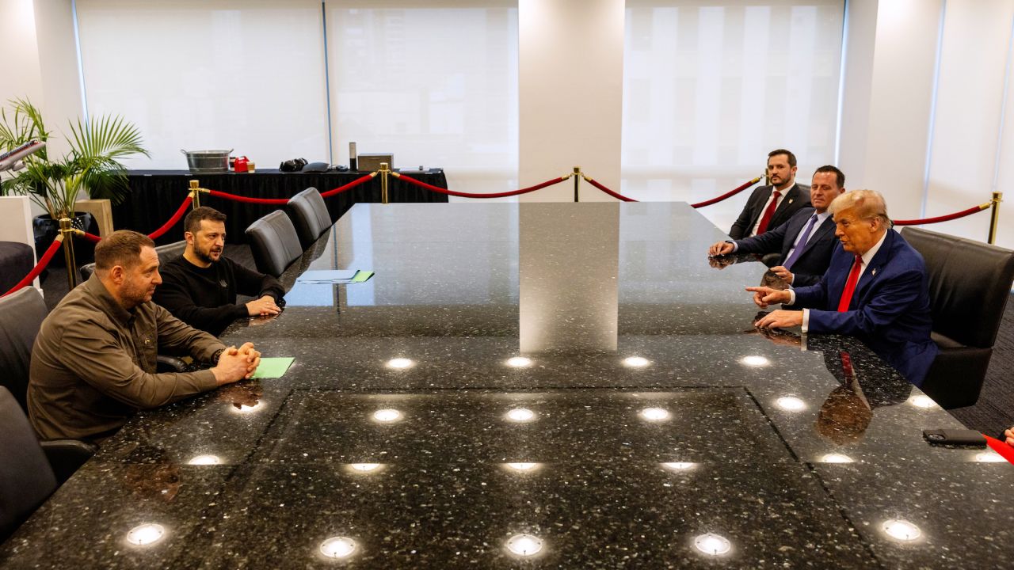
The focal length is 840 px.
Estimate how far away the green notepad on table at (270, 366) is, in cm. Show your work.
Endpoints: (251, 377), (294, 358)
Physical span ≈ 10.6 cm
Span in pixels = √((294 - 251)² + (377 - 358)²) = 47 px
Depth = focal length × physical span / span in pixels = 840 × 10.6 / 47 = 189.4 cm
